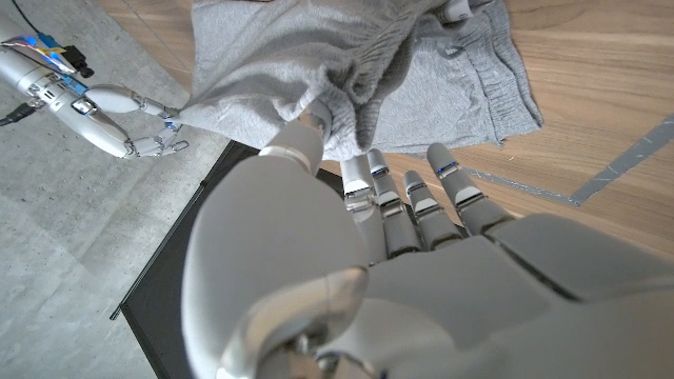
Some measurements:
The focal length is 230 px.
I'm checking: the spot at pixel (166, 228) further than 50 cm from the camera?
yes
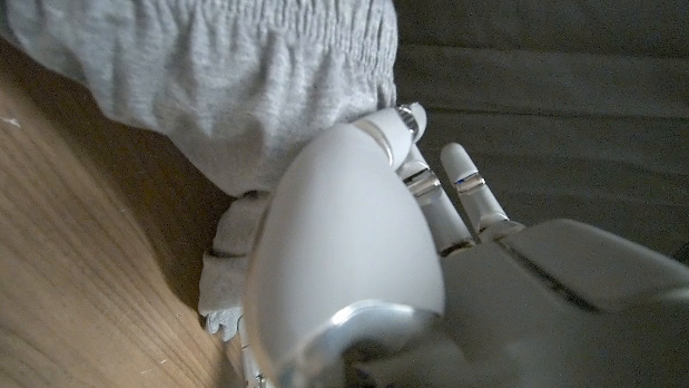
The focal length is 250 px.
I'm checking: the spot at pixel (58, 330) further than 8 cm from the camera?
yes
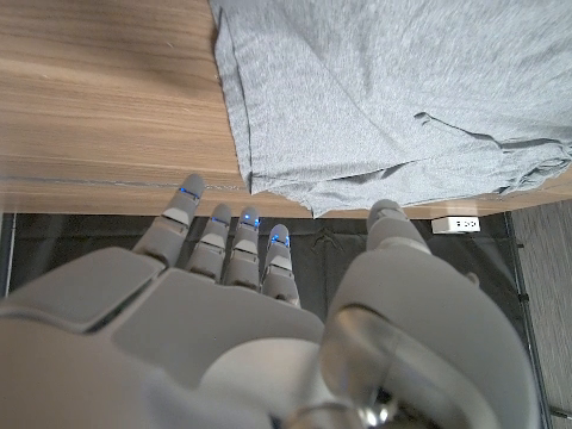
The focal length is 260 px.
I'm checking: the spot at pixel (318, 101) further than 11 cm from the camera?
yes
